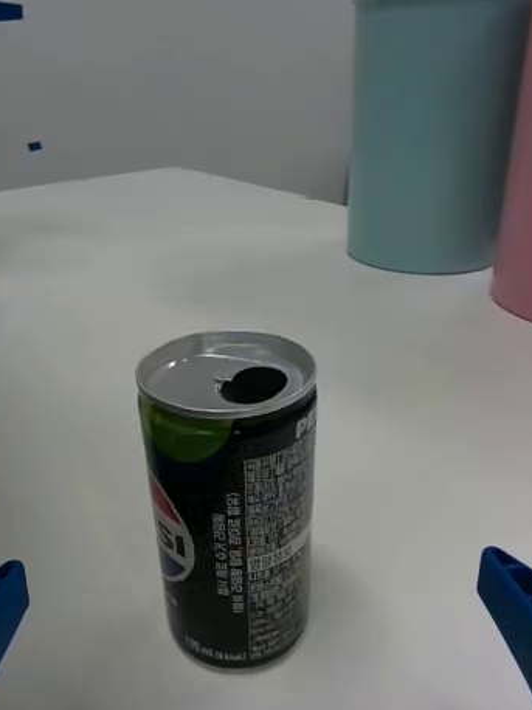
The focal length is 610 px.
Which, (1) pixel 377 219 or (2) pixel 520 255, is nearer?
(2) pixel 520 255

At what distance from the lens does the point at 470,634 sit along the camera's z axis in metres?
0.21

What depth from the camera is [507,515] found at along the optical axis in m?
0.27

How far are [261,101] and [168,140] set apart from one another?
12.67 inches

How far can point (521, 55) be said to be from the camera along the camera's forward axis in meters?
0.50

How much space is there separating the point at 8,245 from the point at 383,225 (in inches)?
15.95

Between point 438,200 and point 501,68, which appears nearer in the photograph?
point 501,68

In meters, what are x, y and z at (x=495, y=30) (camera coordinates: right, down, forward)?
(0.174, -0.247, 0.483)

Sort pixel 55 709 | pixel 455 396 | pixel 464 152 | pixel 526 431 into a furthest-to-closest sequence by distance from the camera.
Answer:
pixel 464 152, pixel 455 396, pixel 526 431, pixel 55 709

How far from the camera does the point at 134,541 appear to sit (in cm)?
25.5

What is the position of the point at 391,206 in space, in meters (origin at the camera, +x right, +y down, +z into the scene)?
(0.112, -0.132, 0.559)

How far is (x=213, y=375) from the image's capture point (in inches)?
6.89

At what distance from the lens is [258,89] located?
1762 mm

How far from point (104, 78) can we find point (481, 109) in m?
1.22

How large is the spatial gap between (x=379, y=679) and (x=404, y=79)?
1.516ft

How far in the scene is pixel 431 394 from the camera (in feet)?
1.22

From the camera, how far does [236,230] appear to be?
2.358 ft
